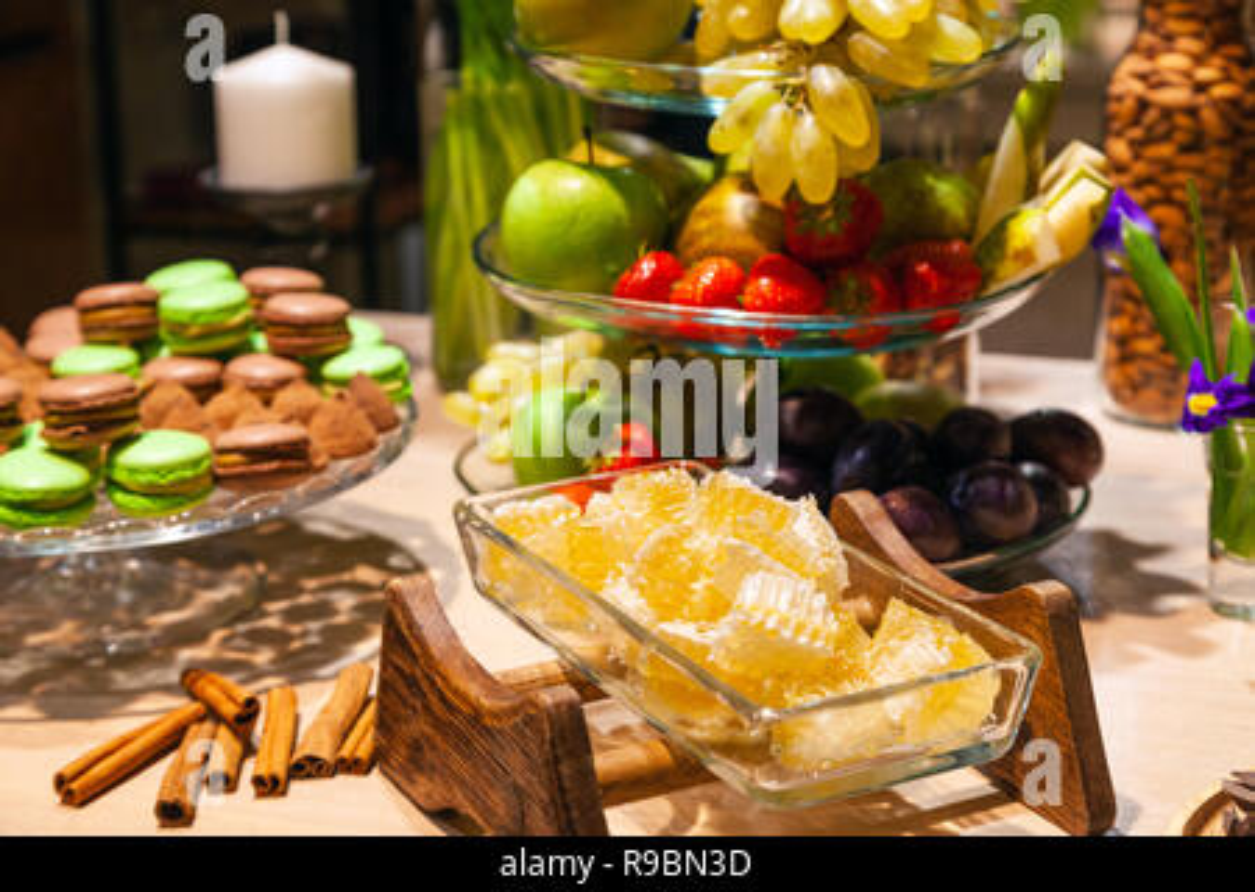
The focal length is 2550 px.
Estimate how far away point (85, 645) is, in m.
1.203
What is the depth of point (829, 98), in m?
1.157
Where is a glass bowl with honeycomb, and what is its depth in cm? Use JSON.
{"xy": [751, 631], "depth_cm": 92.4}
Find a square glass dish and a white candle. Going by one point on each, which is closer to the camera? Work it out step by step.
Square glass dish: at (734, 714), depth ≈ 91.6 cm
White candle: at (285, 118), depth ≈ 153.1 cm
Compare the depths: 91.6 < 153.1
Answer: square glass dish
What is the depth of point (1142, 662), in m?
1.177
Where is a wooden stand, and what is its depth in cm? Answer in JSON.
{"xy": [578, 779], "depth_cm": 93.2}
